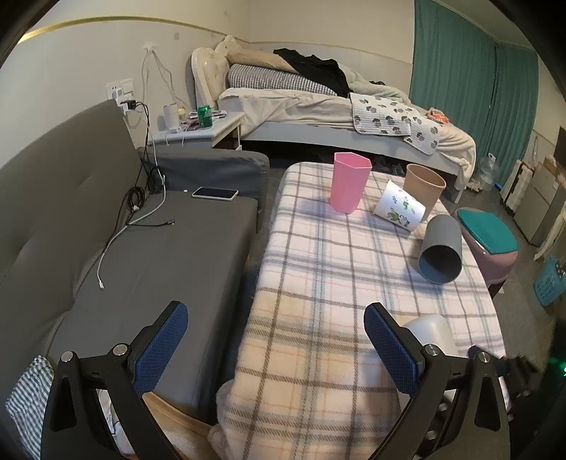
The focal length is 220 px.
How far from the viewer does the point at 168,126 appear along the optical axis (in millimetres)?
942

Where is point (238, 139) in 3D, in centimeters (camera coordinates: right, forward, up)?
(-23.5, 130.4, 67.1)

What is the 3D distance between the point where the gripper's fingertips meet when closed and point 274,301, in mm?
122

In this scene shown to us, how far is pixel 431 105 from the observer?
1.974m

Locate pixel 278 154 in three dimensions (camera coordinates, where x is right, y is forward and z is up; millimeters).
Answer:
(32, 1627, 696)

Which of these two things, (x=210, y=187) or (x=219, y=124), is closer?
(x=210, y=187)

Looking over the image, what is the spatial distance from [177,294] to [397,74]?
3217mm

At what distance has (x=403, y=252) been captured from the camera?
0.306m

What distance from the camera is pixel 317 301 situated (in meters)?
0.249

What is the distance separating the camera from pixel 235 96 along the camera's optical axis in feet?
3.922

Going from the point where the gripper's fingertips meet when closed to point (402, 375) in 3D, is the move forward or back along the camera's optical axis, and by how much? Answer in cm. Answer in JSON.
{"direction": "back", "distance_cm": 6.8}

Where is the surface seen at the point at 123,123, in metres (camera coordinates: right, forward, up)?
(-0.576, 0.590, 0.453)

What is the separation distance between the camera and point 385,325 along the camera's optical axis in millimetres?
85

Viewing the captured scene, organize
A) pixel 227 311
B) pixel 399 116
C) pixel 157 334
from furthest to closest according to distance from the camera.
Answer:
1. pixel 399 116
2. pixel 227 311
3. pixel 157 334

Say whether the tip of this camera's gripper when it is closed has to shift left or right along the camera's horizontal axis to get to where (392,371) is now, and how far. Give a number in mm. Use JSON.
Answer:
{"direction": "right", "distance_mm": 50}

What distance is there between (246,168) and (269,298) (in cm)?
58.2

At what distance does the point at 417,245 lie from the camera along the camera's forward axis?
1.042 feet

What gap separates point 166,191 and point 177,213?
0.192 m

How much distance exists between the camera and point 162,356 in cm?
7.6

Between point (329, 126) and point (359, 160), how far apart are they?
1.091 metres

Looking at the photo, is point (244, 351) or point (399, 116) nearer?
point (244, 351)

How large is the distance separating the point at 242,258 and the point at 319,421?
48.8cm

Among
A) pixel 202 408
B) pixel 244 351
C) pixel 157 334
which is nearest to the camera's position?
pixel 157 334

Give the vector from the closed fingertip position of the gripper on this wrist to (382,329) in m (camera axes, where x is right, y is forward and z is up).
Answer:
(0.050, -0.044, -0.006)

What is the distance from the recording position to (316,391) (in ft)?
0.566

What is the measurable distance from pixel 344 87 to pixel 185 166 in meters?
1.296

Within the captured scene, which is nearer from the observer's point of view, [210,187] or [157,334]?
[157,334]
